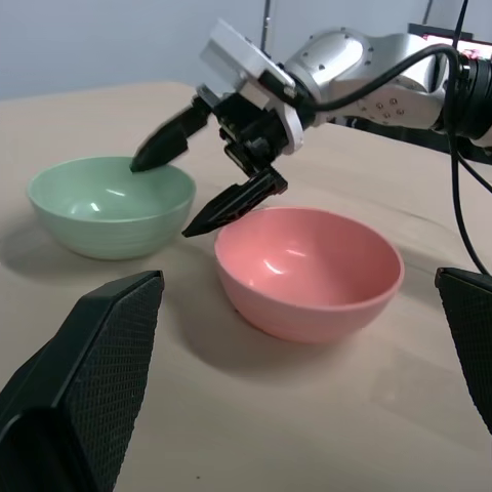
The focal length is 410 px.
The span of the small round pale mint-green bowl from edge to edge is 11.4 cm.
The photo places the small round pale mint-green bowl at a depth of 37.5 cm.
